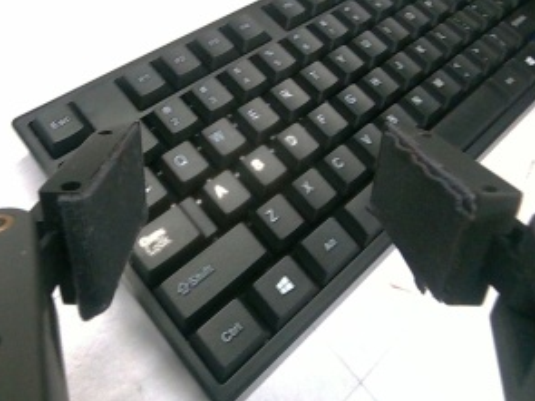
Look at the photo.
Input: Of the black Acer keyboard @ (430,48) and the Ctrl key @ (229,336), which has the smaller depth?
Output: Ctrl key
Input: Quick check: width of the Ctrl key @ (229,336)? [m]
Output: 0.019
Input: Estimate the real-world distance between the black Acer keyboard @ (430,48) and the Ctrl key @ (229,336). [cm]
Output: 17.1
